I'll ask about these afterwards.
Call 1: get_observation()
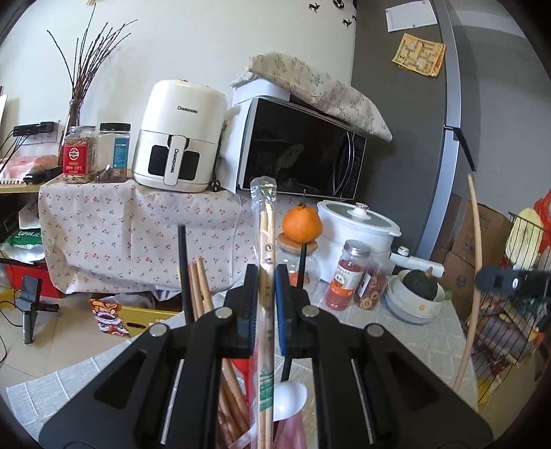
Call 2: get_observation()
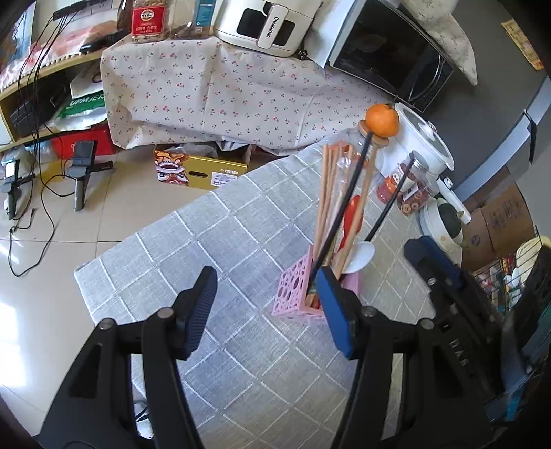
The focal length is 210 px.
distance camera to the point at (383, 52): 0.368 meters
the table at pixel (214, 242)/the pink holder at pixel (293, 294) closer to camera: the pink holder
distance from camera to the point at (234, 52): 0.386 meters
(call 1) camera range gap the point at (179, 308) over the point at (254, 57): 0.209 meters
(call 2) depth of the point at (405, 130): 0.401 meters
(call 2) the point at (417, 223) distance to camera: 0.483 meters
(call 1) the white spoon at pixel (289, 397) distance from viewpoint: 0.096 meters
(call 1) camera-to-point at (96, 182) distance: 0.400 meters
